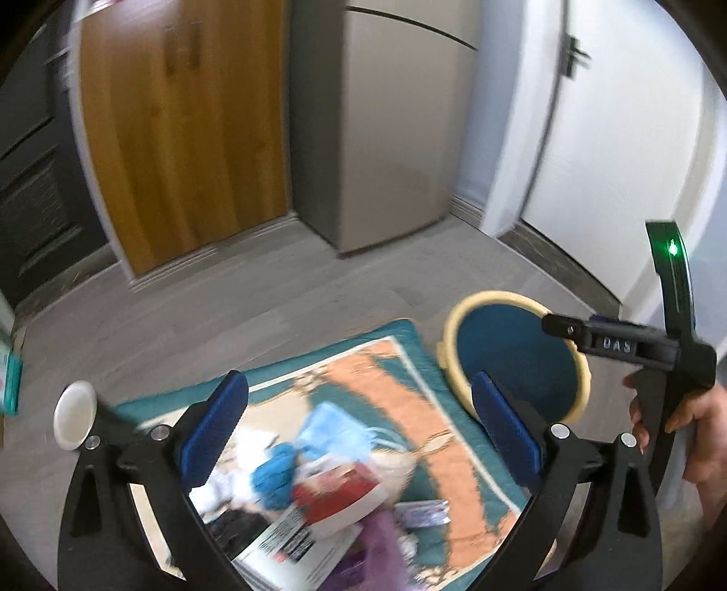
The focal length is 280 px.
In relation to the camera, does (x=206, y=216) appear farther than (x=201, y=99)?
Yes

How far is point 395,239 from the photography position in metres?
1.021

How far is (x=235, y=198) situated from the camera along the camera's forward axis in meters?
0.777

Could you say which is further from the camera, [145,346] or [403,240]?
[403,240]

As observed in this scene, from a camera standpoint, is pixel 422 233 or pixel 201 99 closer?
pixel 201 99

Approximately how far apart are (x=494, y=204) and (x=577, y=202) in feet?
1.505

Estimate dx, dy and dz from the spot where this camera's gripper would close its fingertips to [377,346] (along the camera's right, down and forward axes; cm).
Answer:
(2.4, 3.2, 25.5)

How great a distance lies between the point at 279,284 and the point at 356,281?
233 mm

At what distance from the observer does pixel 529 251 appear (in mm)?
1063

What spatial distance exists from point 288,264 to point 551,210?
1.232m

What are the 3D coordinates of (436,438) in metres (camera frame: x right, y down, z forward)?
(0.091, 0.168, 0.296)

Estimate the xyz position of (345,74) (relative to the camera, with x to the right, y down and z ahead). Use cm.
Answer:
(-3.5, -52.7, 50.7)

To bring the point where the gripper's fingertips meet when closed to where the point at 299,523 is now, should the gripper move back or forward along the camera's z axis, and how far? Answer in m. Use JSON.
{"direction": "forward", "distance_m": 0.057}

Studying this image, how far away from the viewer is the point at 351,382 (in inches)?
13.75

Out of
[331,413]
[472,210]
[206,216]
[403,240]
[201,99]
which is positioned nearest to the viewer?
[331,413]

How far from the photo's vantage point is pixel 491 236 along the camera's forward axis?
1.102 meters

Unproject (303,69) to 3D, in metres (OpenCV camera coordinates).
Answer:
(-0.162, -0.652, 0.591)

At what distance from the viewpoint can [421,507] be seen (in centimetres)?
23.3

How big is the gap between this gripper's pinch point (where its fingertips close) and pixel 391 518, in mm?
204

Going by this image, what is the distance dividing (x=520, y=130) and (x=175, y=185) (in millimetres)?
1163

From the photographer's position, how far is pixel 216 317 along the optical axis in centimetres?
70.8

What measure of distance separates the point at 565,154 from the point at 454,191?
605 millimetres

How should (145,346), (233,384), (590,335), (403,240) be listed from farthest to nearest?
(403,240)
(145,346)
(590,335)
(233,384)

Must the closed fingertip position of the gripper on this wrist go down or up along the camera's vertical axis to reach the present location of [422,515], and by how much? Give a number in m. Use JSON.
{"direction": "down", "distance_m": 0.196}

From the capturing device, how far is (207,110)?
54.1 cm

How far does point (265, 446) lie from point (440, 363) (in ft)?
0.800

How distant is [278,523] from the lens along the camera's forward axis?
183 millimetres
